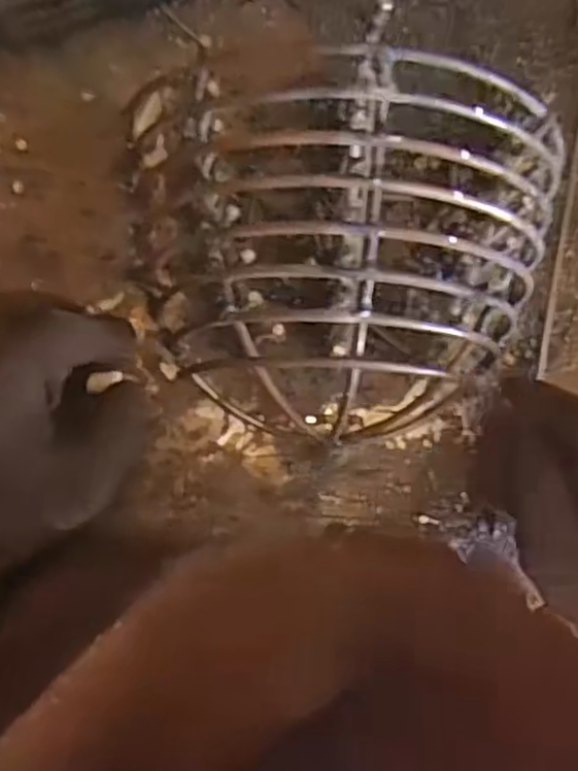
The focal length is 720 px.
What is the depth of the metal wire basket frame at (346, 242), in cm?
37.3
